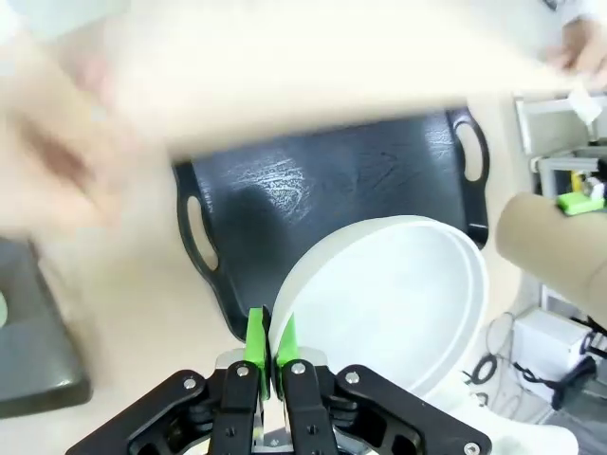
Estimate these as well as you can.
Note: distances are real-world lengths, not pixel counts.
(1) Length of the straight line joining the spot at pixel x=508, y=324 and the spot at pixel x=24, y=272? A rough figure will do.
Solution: Roughly 228 centimetres
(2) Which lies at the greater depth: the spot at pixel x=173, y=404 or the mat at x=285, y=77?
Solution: The mat at x=285, y=77
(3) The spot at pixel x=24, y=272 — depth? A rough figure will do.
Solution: Roughly 32 centimetres
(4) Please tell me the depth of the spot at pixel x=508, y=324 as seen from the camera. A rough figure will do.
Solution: Roughly 181 centimetres
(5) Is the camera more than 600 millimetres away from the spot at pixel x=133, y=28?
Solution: No
